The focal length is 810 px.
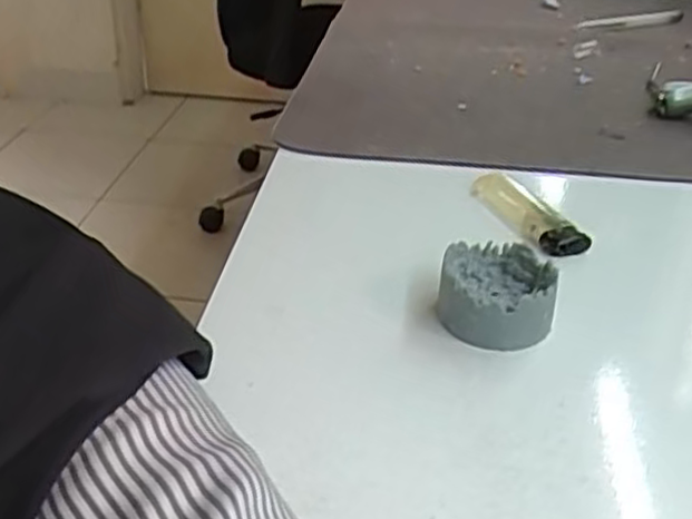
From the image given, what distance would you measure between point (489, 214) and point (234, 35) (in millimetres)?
1262

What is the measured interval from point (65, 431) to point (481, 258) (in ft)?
0.713

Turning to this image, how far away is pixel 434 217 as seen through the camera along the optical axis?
19.40 inches

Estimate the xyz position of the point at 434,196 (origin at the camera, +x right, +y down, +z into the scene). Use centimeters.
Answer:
(5.3, -3.8, 48.7)

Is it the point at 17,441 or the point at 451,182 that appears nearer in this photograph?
the point at 17,441

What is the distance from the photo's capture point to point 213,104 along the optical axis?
2.125m

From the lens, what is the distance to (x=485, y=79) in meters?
0.633

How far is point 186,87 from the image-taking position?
216.4cm

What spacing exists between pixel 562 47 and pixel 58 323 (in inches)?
22.79

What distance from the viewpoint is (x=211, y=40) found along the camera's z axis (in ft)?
6.772

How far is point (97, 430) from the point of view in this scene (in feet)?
0.688

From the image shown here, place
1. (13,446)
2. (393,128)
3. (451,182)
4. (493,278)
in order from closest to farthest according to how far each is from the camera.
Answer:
(13,446), (493,278), (451,182), (393,128)

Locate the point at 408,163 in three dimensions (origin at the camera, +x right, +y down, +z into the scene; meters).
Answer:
(0.038, -0.059, 0.497)

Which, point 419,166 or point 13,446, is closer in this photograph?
point 13,446

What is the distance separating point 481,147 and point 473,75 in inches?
4.67

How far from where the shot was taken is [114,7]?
224.4cm

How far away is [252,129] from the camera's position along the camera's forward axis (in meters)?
2.031

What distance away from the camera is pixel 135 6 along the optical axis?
2.200 meters

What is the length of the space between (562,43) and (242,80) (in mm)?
1337

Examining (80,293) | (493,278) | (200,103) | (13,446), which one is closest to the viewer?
(13,446)

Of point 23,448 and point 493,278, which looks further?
point 493,278

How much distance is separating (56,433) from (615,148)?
1.463 ft

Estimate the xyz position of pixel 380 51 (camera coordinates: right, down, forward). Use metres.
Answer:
(0.030, -0.177, 0.695)
